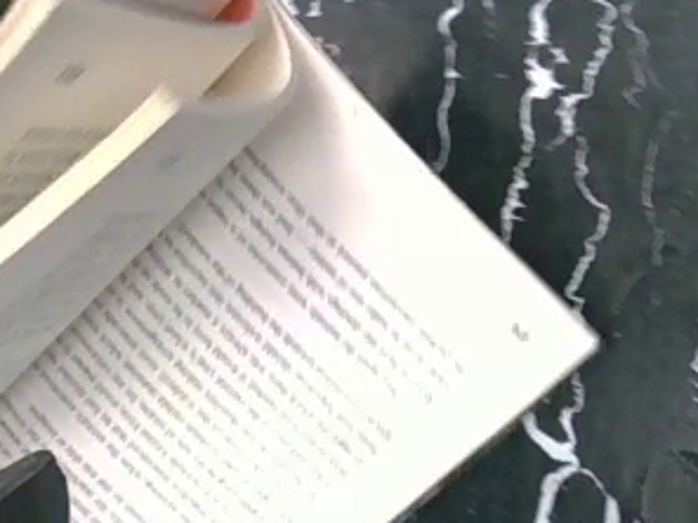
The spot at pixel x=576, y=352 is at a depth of 0.274 m.
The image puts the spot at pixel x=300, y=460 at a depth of 0.294 m.
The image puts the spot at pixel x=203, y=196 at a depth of 0.277 m.
